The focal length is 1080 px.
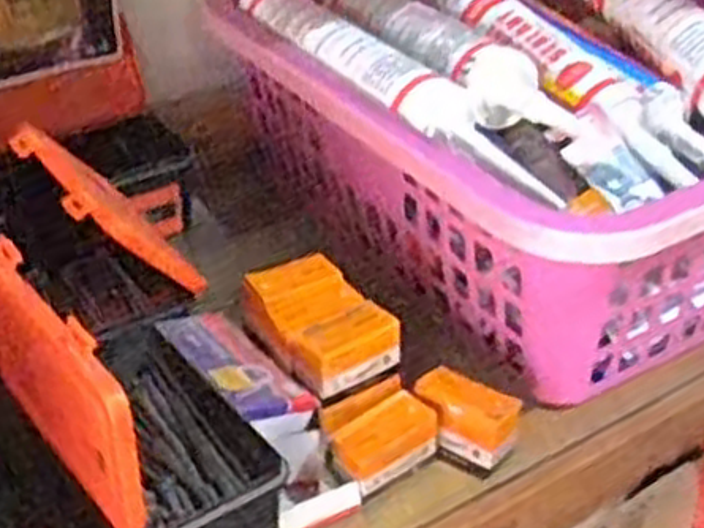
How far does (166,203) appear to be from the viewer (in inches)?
29.32

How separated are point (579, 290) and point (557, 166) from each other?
0.10 metres

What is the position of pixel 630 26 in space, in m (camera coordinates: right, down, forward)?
(0.192, -0.164, 0.755)

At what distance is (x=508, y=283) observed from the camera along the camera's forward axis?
0.58m

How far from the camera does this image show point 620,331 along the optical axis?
60.2 cm

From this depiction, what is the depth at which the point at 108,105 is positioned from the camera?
75.6 centimetres

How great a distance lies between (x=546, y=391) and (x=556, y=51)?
0.23 metres

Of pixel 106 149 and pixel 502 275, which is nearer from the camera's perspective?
pixel 502 275

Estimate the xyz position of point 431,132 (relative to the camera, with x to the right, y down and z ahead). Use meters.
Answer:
(0.044, -0.074, 0.605)

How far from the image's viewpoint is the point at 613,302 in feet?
1.89

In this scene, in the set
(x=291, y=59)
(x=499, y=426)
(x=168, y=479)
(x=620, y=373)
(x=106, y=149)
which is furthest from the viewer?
(x=106, y=149)

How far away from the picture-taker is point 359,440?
55.8 centimetres

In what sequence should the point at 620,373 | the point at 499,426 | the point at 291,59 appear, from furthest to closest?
the point at 291,59 > the point at 620,373 > the point at 499,426

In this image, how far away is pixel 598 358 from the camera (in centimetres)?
60.4

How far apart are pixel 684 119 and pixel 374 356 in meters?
0.28

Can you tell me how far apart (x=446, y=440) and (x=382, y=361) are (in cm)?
5.4

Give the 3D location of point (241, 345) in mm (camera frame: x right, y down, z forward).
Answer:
(-61, 45, 587)

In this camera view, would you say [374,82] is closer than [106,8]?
Yes

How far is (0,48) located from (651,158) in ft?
1.36

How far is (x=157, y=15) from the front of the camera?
80.2 centimetres

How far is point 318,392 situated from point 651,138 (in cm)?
27.5

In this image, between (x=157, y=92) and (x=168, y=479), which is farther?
(x=157, y=92)

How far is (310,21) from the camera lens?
718mm
